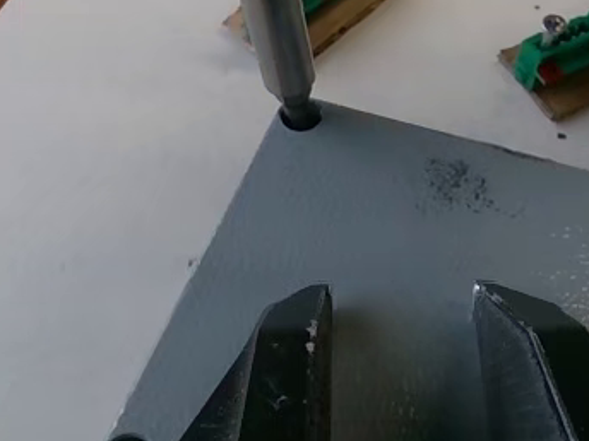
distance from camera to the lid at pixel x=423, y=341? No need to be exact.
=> 10 cm
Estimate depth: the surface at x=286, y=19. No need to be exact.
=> 10 cm
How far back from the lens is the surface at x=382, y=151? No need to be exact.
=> 12 cm
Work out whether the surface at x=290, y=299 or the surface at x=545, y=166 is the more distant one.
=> the surface at x=545, y=166
